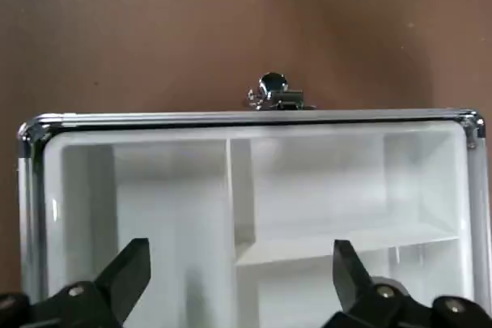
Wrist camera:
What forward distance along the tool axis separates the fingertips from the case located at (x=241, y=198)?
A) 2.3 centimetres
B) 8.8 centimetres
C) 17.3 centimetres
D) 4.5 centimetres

D) 4.5 centimetres

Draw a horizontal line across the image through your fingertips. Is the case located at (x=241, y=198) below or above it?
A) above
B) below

A) above

